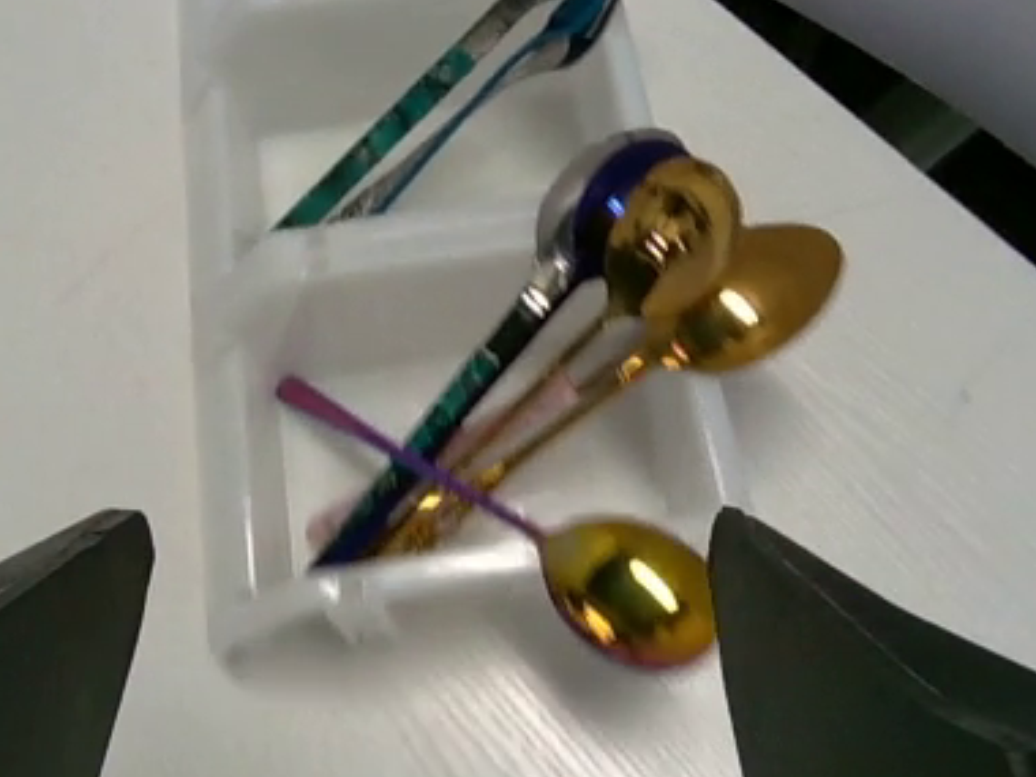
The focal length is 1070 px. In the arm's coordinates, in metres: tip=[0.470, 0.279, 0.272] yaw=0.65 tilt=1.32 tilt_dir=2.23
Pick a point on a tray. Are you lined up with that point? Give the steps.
Tray: pixel (298, 47)
Spot straight below the gripper: (467, 763)
Gap right in the picture ≈ -0.071 m
Gap up in the picture ≈ 0.273 m
Picture right, in the arm's axes = (cos(yaw), sin(yaw)) = (cos(0.65), sin(0.65)) = (0.796, 0.605)
Picture up, in the arm's axes = (-sin(yaw), cos(yaw)) = (-0.605, 0.796)
Move = gap right · picture right + gap up · picture up = -0.071 · (0.796, 0.605) + 0.273 · (-0.605, 0.796) = (-0.222, 0.174) m
Goal = tip + move = (0.470, 0.279) + (-0.222, 0.174) = (0.248, 0.453) m
Length of the move = √((-0.222)² + 0.174²) = 0.282 m
Lined up (within 0.02 m)? 0.282 ≥ 0.02, so no
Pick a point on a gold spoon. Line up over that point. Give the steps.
Gold spoon: pixel (772, 293)
Spot straight below the gripper: (467, 763)
Gap right in the picture ≈ 0.100 m
Gap up in the picture ≈ 0.136 m
Picture right, in the arm's axes = (cos(yaw), sin(yaw)) = (cos(0.65), sin(0.65)) = (0.796, 0.605)
Picture up, in the arm's axes = (-sin(yaw), cos(yaw)) = (-0.605, 0.796)
Move = gap right · picture right + gap up · picture up = 0.100 · (0.796, 0.605) + 0.136 · (-0.605, 0.796) = (-0.003, 0.169) m
Goal = tip + move = (0.470, 0.279) + (-0.003, 0.169) = (0.467, 0.448) m
Length of the move = √((-0.003)² + 0.169²) = 0.169 m
Lined up already (within 0.02 m)? 0.169 ≥ 0.02, so no
